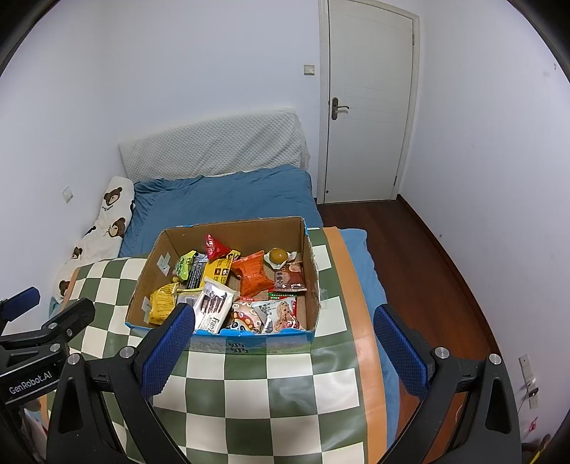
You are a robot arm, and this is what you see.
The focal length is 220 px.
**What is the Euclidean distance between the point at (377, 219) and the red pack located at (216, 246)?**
Just about 71.5 in.

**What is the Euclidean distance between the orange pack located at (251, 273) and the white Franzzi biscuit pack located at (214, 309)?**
Just about 4.3 in.

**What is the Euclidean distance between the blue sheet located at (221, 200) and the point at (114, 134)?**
Just about 47.7 in.

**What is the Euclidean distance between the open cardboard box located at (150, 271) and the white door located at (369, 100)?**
Just about 74.8 in.

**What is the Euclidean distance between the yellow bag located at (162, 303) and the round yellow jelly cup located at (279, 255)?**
Just about 10.6 in.

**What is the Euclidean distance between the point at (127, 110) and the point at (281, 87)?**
Just about 49.8 in.

